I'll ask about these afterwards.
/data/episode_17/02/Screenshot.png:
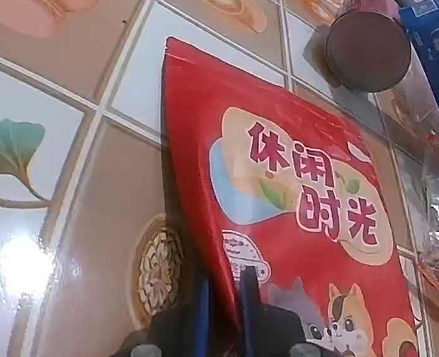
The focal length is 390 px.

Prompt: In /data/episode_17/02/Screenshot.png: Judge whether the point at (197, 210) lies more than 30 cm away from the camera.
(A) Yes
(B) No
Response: (B) No

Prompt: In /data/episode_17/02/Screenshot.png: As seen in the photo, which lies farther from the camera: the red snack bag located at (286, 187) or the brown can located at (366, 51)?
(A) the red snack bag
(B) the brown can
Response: (B) the brown can

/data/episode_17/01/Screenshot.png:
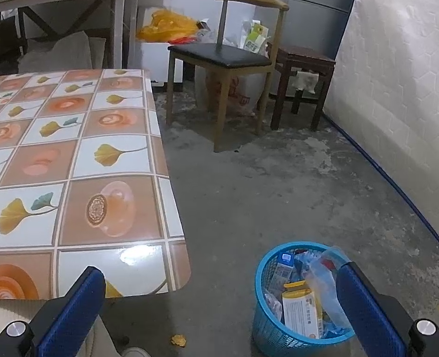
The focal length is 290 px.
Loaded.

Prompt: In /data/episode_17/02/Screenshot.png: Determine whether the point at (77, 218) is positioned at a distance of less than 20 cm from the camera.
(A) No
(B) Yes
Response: (B) Yes

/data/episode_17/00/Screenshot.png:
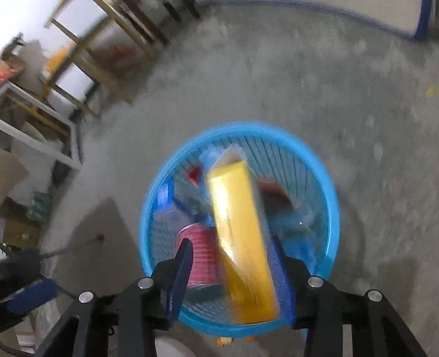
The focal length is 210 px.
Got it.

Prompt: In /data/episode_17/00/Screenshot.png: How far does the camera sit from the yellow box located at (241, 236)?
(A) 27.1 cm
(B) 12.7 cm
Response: (B) 12.7 cm

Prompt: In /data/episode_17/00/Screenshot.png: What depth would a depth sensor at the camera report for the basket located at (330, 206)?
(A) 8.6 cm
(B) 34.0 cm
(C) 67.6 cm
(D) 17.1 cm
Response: (D) 17.1 cm

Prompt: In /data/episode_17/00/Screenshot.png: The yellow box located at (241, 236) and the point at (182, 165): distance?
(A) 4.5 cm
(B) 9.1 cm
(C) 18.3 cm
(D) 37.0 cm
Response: (C) 18.3 cm

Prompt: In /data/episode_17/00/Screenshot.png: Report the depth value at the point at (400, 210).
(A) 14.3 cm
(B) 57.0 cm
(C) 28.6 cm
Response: (C) 28.6 cm

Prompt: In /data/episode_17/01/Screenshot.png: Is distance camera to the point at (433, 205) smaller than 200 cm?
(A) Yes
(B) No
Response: (A) Yes

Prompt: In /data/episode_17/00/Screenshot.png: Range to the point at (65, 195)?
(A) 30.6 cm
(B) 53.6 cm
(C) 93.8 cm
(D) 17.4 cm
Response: (C) 93.8 cm

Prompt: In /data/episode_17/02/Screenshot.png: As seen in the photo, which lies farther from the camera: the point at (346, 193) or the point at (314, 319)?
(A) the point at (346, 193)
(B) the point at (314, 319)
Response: (A) the point at (346, 193)

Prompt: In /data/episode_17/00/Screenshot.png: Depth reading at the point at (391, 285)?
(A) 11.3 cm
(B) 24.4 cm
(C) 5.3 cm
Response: (B) 24.4 cm

